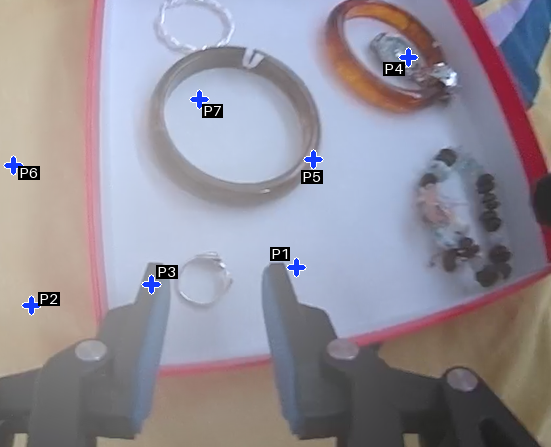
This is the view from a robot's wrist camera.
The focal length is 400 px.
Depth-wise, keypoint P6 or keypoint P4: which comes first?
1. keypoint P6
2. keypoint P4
1

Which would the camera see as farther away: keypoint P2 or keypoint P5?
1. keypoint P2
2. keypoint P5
2

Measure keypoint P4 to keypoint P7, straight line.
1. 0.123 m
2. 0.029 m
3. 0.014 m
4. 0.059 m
1

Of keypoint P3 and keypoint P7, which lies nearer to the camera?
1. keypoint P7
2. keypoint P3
2

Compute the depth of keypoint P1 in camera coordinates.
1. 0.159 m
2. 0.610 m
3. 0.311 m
1

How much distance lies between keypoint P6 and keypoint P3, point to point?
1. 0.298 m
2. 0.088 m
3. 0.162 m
2

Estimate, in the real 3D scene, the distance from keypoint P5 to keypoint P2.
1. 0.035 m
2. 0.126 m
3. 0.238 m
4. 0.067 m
2

